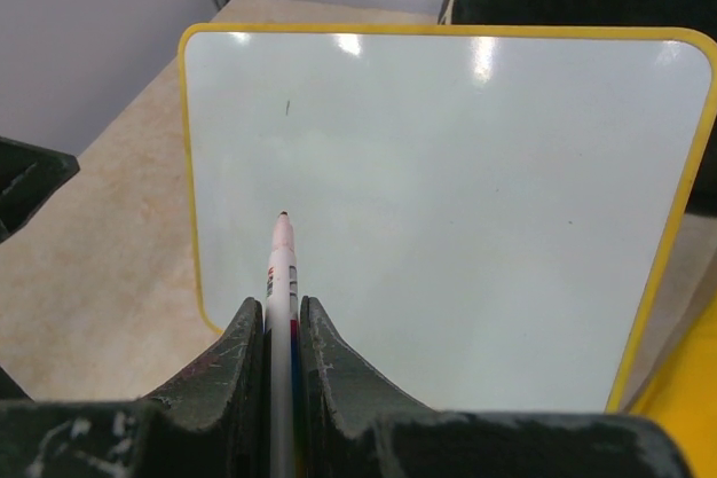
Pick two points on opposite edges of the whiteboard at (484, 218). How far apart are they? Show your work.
True size: about 35.0 cm
Edges: (192, 215), (679, 220)
Size in pixels = sqrt((679 - 192)^2 + (220 - 215)^2) = 487 px
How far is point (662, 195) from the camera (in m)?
0.261
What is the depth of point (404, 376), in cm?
37.6
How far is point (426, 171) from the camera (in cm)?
32.5
